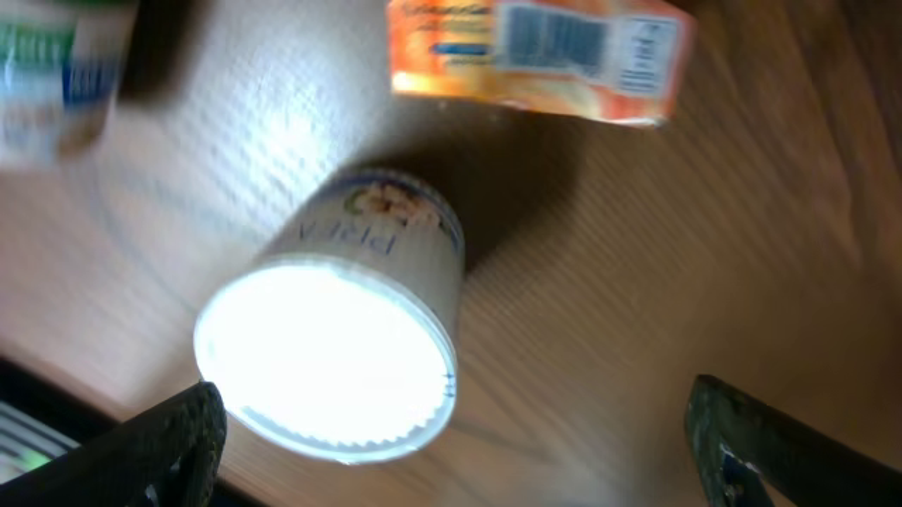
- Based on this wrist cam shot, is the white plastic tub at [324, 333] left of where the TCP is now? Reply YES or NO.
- YES.
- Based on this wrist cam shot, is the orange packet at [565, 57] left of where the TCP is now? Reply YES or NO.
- NO.
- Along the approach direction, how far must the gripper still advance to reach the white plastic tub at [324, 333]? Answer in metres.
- ~0.038 m.
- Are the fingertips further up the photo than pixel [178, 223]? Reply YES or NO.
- NO.
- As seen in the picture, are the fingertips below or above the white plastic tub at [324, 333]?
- Below.
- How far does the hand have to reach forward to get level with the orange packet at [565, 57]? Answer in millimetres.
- ~51 mm.
